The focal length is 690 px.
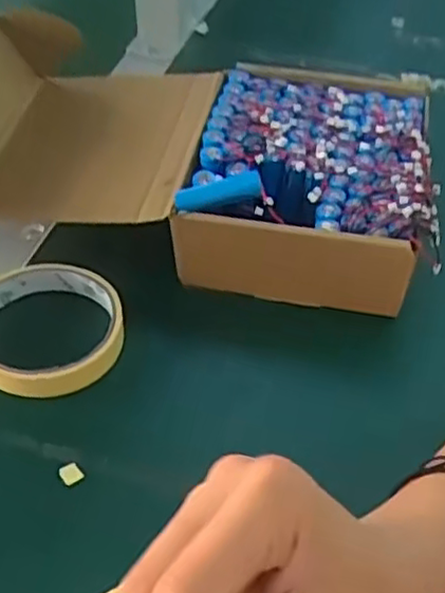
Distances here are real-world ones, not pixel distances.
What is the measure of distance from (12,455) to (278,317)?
0.18m

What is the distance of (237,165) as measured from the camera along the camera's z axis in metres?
0.42

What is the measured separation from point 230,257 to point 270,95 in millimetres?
127

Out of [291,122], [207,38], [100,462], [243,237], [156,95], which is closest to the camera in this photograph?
[100,462]

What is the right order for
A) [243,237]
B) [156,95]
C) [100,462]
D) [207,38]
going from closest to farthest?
[100,462] → [243,237] → [156,95] → [207,38]

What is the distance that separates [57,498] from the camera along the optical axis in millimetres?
325

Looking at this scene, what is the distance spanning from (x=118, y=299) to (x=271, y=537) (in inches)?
9.15

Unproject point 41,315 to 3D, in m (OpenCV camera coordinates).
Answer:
(-0.109, 0.012, 0.419)

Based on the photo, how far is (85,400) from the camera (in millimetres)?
363

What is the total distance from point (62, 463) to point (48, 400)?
1.62 inches

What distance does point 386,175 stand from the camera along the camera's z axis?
16.14 inches

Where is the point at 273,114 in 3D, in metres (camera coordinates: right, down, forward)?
(0.031, -0.110, 0.447)

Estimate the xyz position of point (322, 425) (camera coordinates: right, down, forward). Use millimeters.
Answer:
(61, 79, 411)

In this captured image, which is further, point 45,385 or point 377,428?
point 377,428

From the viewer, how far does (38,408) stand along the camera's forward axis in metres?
0.36

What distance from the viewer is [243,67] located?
0.49 m

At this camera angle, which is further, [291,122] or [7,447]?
[291,122]

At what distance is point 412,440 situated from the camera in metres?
0.41

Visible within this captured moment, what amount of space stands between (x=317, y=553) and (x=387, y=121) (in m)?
0.33

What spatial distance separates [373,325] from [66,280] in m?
0.18

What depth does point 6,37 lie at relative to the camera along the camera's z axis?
1.679 feet

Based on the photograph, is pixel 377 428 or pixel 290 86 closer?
pixel 377 428

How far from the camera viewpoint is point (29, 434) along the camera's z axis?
348 mm
